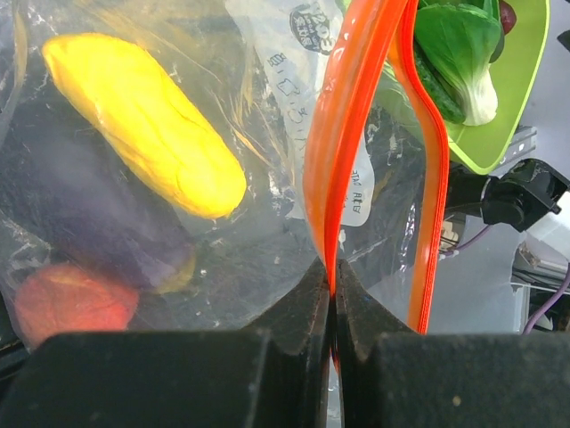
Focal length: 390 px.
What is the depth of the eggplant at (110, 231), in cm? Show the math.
Actual span ≈ 13.8 cm
Endpoints: (9, 130), (168, 290)
Span in the image = √((168 - 9)² + (290 - 130)²) = 226 px
Depth = focal length × actual span / span in the image = 390 × 13.8 / 226 = 23.8 cm
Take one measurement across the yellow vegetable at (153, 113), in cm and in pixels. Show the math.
Actual span ≈ 4.8 cm
Endpoints: (114, 149), (179, 90)
Span in the image = √((179 - 114)² + (149 - 90)²) = 88 px
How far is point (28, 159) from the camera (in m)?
0.243
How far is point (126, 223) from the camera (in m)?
0.235
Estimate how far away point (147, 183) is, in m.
0.220
